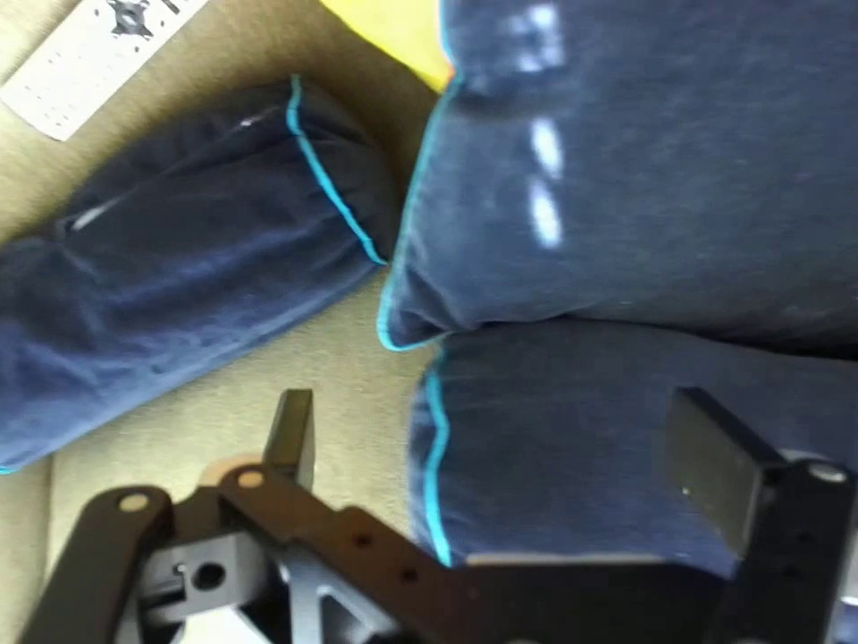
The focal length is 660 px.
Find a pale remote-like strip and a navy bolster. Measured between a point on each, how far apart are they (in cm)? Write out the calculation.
Pale remote-like strip: at (98, 63), depth: about 47.6 cm
Navy bolster: at (150, 277), depth: about 48.1 cm
Offset in the image plane: about 15.9 cm
Depth offset = 48.1 - 47.6 = 0.5 cm
Distance = sqrt(offset in the image plane^2 + depth offset^2) = sqrt(15.9^2 + 0.5^2) = 15.9 cm
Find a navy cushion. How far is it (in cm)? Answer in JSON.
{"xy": [553, 446], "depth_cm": 30.0}
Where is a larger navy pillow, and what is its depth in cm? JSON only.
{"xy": [688, 179], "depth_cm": 24.2}
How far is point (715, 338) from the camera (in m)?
0.309
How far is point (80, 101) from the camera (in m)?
0.493
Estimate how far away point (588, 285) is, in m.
0.290
